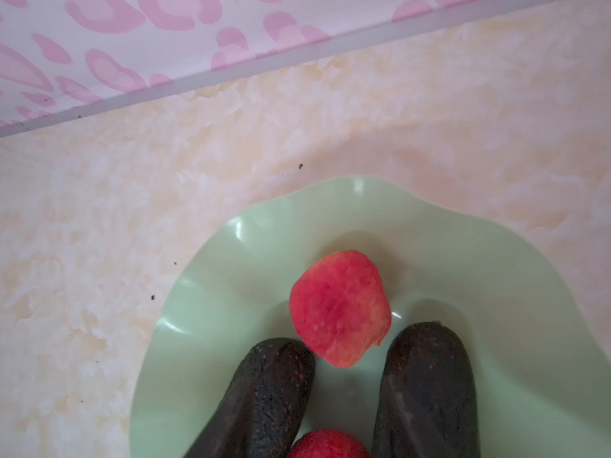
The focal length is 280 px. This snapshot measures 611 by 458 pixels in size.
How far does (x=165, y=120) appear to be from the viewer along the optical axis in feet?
0.990

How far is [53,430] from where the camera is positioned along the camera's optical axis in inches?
10.30

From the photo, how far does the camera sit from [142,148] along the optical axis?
30.6cm

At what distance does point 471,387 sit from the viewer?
5.02 inches

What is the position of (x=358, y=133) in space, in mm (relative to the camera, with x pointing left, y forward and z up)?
(-42, 216, 69)

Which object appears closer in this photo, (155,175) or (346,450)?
(346,450)

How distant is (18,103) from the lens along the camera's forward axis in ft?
1.349

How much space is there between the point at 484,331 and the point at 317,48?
252 mm

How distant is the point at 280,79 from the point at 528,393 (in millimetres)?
269

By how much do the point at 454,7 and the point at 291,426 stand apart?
0.307 m

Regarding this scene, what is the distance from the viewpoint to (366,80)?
0.225 m

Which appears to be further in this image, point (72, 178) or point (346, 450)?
point (72, 178)

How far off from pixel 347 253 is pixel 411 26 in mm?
202

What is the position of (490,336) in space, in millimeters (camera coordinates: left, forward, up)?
(-90, 132, -49)

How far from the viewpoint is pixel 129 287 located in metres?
0.267

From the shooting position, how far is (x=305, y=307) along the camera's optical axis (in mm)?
142
